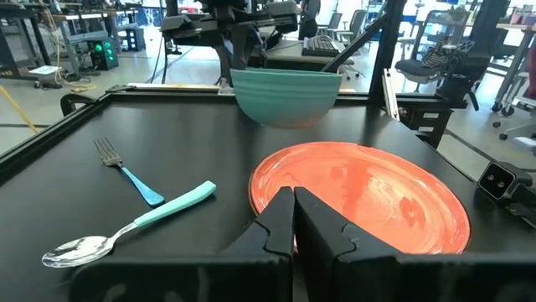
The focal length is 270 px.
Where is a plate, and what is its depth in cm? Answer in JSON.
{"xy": [383, 193], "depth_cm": 37.7}
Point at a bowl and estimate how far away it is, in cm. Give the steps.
Location: (286, 97)
Opposite edges: (236, 96), (334, 101)
Size in the image = √((334 − 236)² + (101 − 96)²) = 98 px
Real size ≈ 11.9 cm
Distance from the camera = focal length × real size ÷ size in the image = 270 × 11.9 ÷ 98 = 32.8 cm
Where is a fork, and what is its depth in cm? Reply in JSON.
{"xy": [109, 155], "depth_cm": 45.8}
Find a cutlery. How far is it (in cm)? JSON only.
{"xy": [86, 248], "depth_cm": 27.5}
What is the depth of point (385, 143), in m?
0.535
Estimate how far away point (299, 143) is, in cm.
52.6
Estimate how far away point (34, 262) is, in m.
0.271
